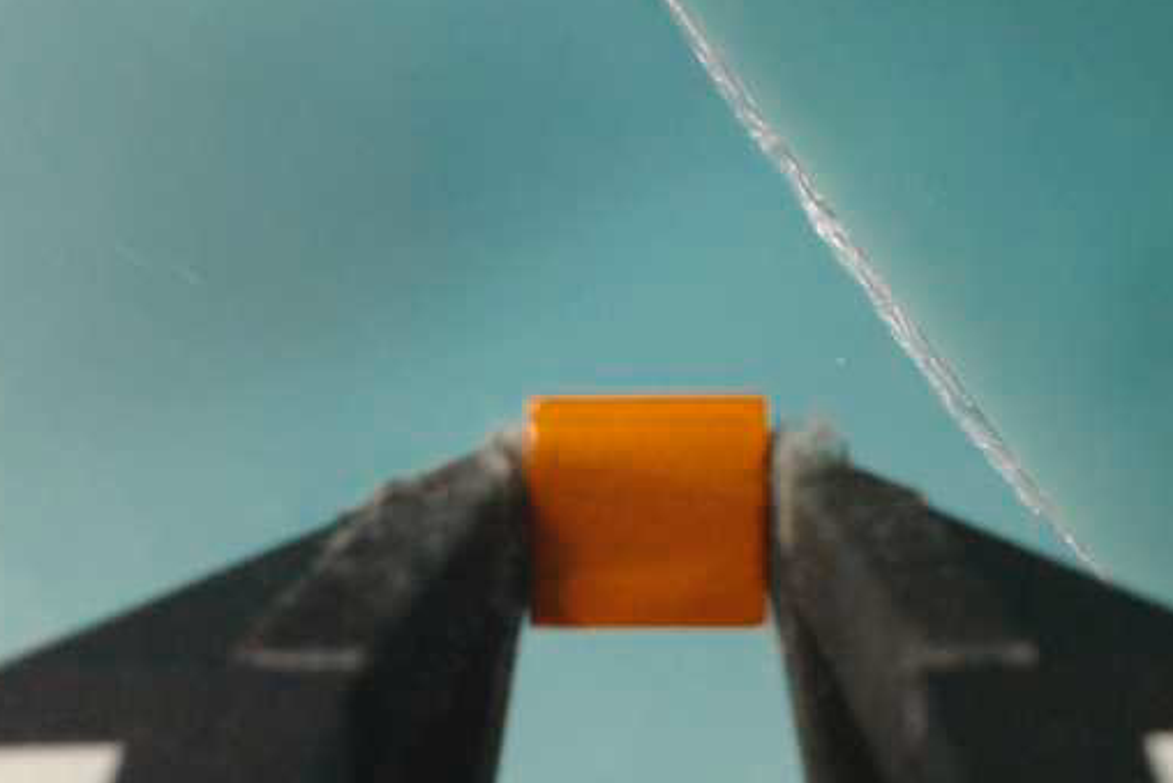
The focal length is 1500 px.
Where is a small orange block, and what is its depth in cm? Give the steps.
Pixel: (647, 486)
Edge pixels: (534, 511), (767, 511)
Size in pixels = 767 − 534 = 233 px
Actual size ≈ 2.2 cm
Depth = focal length × actual size / size in pixels = 1500 × 2.2 / 233 = 14.2 cm
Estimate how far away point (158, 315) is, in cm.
31.6
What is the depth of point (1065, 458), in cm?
31.3
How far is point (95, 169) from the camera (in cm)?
31.8
